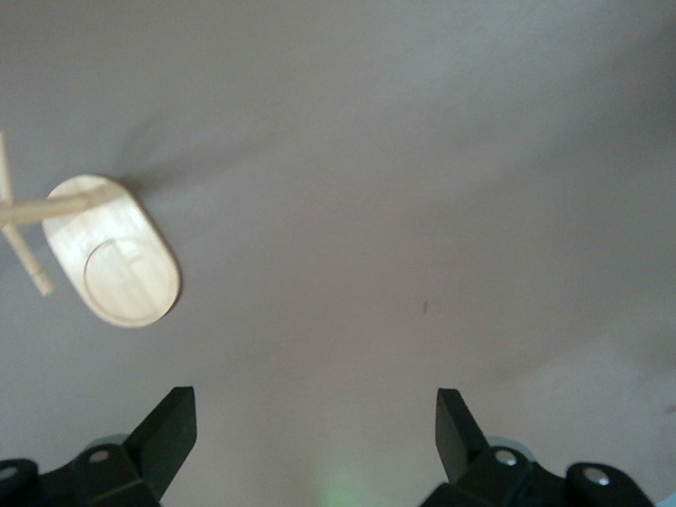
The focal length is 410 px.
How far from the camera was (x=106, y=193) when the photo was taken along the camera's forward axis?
53.8cm

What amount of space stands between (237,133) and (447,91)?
11.16 inches

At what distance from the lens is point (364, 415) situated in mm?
641

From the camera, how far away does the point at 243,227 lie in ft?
1.861

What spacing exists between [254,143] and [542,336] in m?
0.511

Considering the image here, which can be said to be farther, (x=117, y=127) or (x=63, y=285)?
(x=63, y=285)

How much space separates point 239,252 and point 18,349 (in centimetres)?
35.6

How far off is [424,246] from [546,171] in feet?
0.655

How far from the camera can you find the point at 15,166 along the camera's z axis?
1.755 feet

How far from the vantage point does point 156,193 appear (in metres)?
0.552

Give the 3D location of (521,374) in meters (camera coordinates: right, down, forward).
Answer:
(0.282, 0.182, 0.638)

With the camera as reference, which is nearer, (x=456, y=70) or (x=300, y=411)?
(x=456, y=70)

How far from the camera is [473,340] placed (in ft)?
2.037

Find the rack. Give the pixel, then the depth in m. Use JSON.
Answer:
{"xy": [112, 255], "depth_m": 0.557}

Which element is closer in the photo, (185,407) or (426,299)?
(185,407)

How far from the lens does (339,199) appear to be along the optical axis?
1.853 feet

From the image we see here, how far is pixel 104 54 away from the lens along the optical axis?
51.0 centimetres

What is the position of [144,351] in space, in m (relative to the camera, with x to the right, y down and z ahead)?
(-0.291, 0.137, 0.601)
